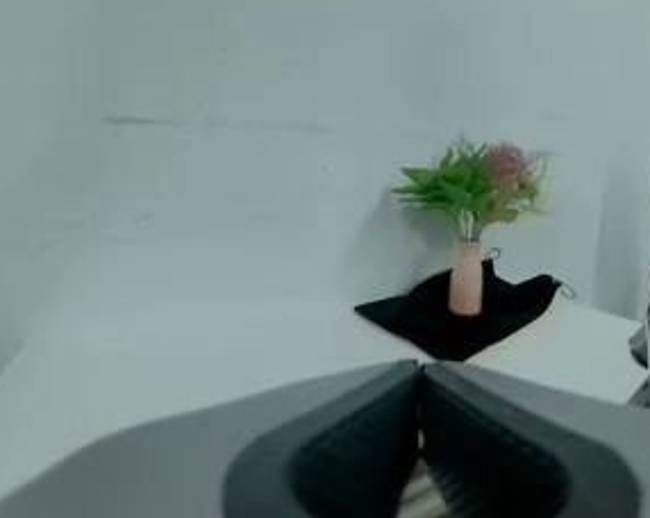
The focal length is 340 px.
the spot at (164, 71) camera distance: 44.3 centimetres
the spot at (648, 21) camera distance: 85.4 centimetres
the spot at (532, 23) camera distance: 63.3 centimetres
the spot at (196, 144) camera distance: 48.4 centimetres
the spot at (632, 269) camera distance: 109.7 centimetres
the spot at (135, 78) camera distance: 43.4 centimetres
